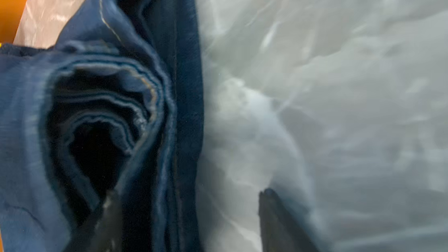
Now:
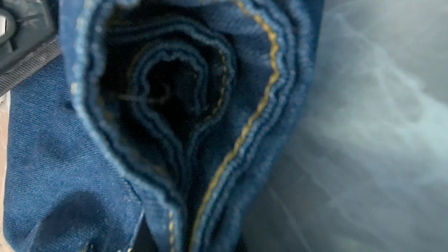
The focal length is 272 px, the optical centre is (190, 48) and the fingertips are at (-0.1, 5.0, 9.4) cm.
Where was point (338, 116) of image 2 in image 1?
[217, 117]
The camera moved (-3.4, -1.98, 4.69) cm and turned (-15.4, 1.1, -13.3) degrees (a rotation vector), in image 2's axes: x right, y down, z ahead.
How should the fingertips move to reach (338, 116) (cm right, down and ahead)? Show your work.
Match in image 1: (217, 117)
Lens distortion: small
Without the rotation = (217, 117) rotated by (15.4, -1.1, 13.3) degrees = (203, 47)
Shift in x = 203 - 338 = -135 px
Pixels from centre = 203 - 190 = 13 px
Depth = (focal length * move right - pixels from centre * move ahead) / shift = (272 * (-3.4) - 13 * 4.69) / (-135) = (-924.8 - 60.97) / (-135) = -985.77 / (-135) = 7.3 cm
Right of the camera = (x - centre x) * depth / focal length = (338 - 190) * 7.3 / 272 = 4.0 cm
Down from the camera = (y - centre y) * depth / focal length = (116 - 48) * 7.3 / 272 = 1.8 cm
From the fingertips = (right, down, depth) - fingertips = (4.0, 1.8, 7.3) - (-0.1, 5.0, 9.4) = (4.1, -3.2, -2.1) cm
Between the fingers? no
